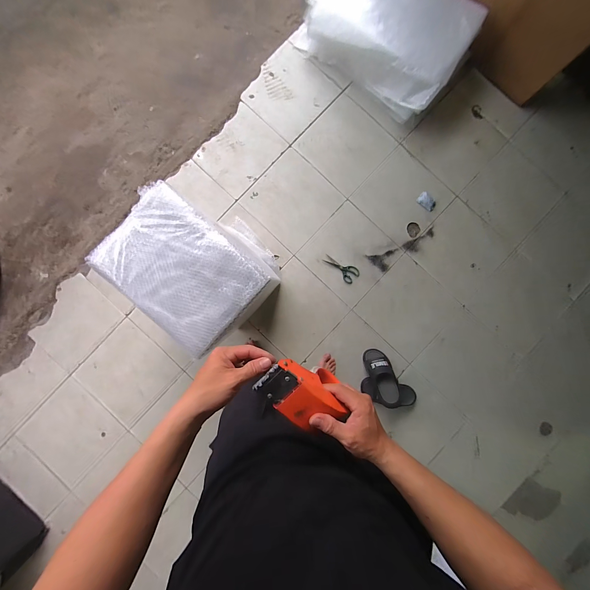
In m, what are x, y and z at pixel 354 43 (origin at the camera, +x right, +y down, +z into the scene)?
(0.267, -1.135, 1.176)

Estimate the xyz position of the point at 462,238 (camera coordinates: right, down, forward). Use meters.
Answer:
(0.853, -0.289, 1.325)

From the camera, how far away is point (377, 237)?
1320mm

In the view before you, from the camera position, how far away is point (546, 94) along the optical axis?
131.8cm

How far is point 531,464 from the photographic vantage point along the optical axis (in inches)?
50.60

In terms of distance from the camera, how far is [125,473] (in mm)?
304

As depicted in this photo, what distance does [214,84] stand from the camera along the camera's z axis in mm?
1395

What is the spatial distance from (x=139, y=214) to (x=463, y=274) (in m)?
1.41

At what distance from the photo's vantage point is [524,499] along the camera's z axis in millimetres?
1301

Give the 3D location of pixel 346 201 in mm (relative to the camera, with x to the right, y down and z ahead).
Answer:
(261, -473, 1323)

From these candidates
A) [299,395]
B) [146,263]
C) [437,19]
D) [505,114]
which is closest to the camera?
[299,395]

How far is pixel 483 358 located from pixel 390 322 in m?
0.51

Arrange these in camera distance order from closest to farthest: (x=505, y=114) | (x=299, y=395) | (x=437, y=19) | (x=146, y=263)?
(x=299, y=395)
(x=146, y=263)
(x=437, y=19)
(x=505, y=114)

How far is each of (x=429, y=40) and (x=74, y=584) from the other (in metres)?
1.82

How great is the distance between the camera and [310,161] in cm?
132.9

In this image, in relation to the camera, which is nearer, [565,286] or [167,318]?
[167,318]

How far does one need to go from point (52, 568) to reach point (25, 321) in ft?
5.05

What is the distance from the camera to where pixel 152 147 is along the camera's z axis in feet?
4.65

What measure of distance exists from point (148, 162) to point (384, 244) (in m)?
1.34

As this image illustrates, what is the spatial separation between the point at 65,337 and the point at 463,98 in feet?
7.84

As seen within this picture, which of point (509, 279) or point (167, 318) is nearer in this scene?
point (167, 318)

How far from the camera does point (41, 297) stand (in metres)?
1.37
